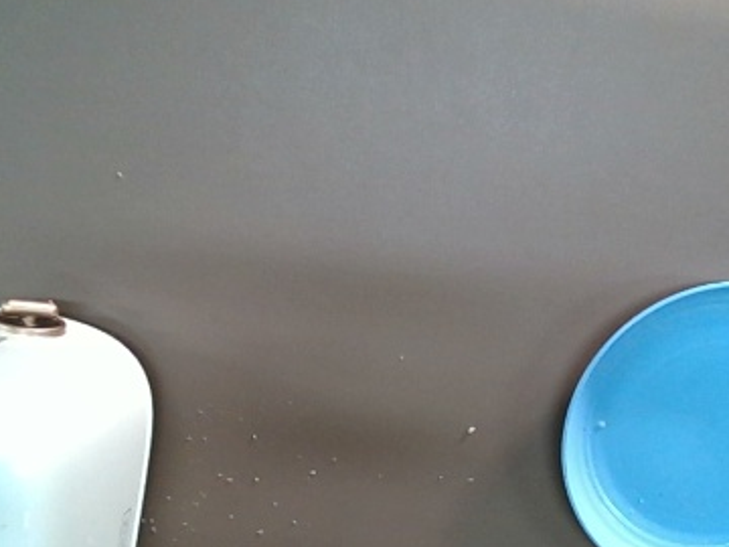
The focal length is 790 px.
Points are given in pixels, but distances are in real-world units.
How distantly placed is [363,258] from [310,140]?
0.074 meters

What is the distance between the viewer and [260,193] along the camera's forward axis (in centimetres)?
46.8

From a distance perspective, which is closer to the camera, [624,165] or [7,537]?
[7,537]

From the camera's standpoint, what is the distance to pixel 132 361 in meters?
0.463

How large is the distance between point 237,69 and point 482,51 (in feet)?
0.454

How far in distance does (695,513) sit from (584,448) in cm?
8.7

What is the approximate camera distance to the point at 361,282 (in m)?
0.473

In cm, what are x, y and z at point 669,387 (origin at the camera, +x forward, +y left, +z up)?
(46.6, -18.6, -6.9)

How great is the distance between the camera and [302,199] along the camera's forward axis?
1.536 feet

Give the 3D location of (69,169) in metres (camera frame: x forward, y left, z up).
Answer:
(0.471, 0.170, 0.059)

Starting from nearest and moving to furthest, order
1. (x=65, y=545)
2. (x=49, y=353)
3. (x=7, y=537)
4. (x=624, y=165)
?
(x=7, y=537) → (x=65, y=545) → (x=49, y=353) → (x=624, y=165)

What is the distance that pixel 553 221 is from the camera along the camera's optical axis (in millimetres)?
464

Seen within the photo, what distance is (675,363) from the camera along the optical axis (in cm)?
46.3

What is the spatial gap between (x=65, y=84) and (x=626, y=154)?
1.060 ft

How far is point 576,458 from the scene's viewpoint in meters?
0.463

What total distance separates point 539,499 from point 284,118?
28.0 centimetres

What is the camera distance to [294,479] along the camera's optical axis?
19.27 inches

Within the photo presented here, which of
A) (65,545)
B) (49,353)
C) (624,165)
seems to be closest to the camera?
(65,545)

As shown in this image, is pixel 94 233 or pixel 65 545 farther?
pixel 94 233

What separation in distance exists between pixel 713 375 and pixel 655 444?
0.180 feet

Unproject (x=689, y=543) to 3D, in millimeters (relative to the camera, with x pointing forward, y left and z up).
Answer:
(474, -207, -171)

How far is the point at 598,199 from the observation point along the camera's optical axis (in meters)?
0.461

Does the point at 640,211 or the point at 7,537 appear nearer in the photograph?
the point at 7,537
